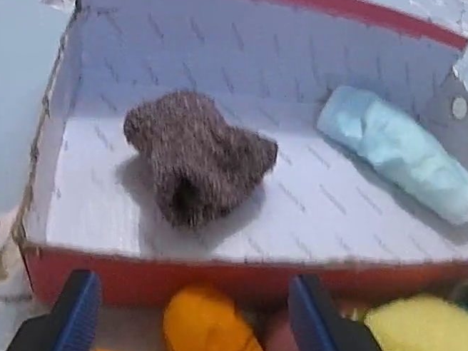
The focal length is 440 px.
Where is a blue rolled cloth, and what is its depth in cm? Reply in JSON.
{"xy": [403, 155], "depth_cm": 25.6}
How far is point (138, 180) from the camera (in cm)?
23.6
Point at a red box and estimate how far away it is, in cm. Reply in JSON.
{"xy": [267, 284], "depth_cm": 16.6}
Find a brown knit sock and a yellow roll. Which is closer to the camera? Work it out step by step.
Brown knit sock: pixel (196, 155), depth ~ 19.5 cm
Yellow roll: pixel (439, 341), depth ~ 13.5 cm
Comparison: 13.5 < 19.5
Closer to the camera: yellow roll
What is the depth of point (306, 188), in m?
0.252
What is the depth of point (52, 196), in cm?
21.8
